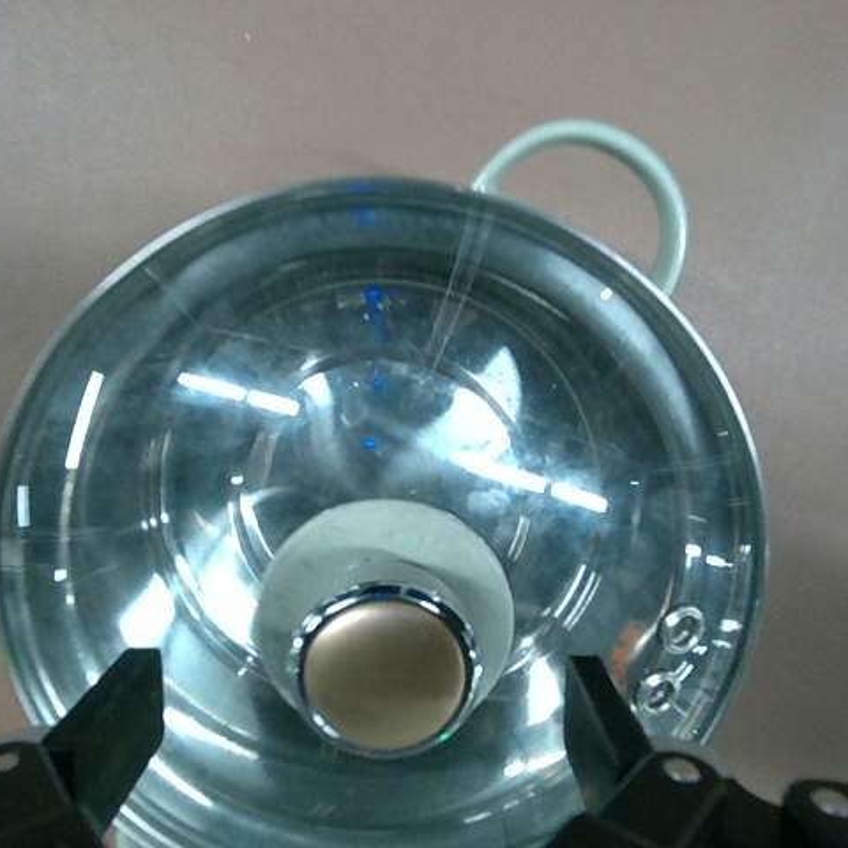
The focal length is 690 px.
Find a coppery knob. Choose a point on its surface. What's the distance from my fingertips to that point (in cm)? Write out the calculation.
Where the fingertips would meet: at (365, 690), depth: about 16.4 cm
Coppery knob: at (384, 668), depth: about 15.2 cm
Forward = object depth - fingertip depth = 15.2 - 16.4 = -1.2 cm
Right of the fingertips: about 0.5 cm
Down from the fingertips: about -1.0 cm
Straight-line distance = sqrt(forward^2 + right^2 + down^2) = sqrt((-1.2)^2 + 0.5^2 + (-1.0)^2) = 1.6 cm
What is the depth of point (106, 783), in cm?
12.2
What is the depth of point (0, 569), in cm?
20.6
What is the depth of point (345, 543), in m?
0.167
